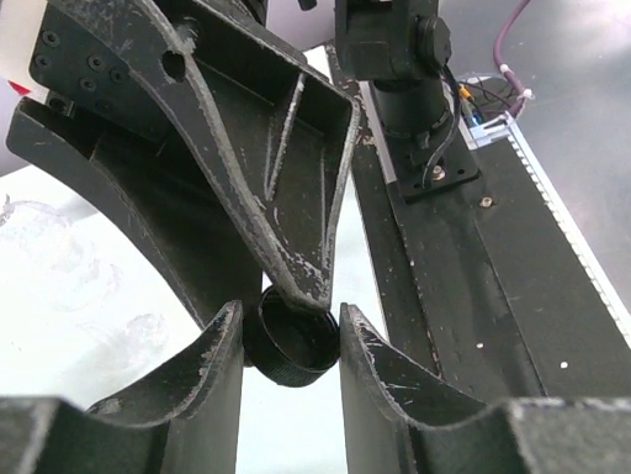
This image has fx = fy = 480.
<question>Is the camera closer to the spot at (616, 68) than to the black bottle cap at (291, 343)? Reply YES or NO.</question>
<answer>NO</answer>
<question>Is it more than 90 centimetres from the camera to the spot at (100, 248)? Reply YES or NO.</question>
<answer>NO</answer>
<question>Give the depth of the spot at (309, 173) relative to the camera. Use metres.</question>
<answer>around 0.162 metres</answer>
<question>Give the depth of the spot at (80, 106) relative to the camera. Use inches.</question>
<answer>around 7.1 inches</answer>
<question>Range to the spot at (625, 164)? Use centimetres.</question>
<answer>around 39.4 centimetres</answer>
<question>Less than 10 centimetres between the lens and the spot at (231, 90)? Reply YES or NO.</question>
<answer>NO</answer>
